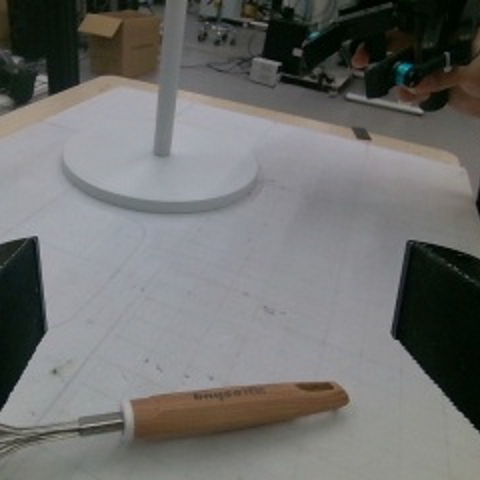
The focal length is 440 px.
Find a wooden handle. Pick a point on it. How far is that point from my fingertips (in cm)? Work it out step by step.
Where the fingertips would meet: at (213, 268), depth ≈ 11.4 cm
Wooden handle: at (201, 413), depth ≈ 20.9 cm
Forward = object depth - fingertip depth = 20.9 - 11.4 = 9.5 cm
Right of the fingertips ≈ 0.2 cm
Down from the fingertips ≈ 7.6 cm
Distance = √(forward² + right² + down²) = √(9.5² + 0.2² + 7.6²) = 12.2 cm
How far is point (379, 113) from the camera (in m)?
2.642
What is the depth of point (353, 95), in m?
2.836
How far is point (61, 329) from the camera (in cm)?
27.0
